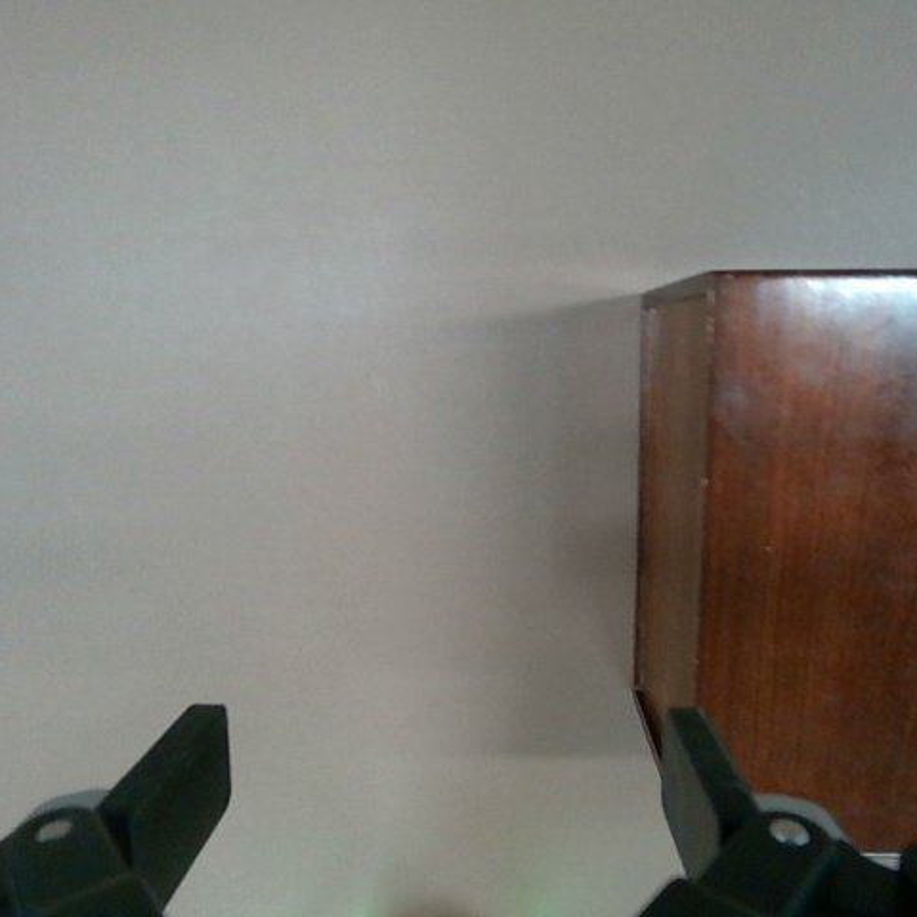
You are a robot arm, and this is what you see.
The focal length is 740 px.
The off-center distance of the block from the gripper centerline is 21.7 centimetres right.
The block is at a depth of 40.3 centimetres.
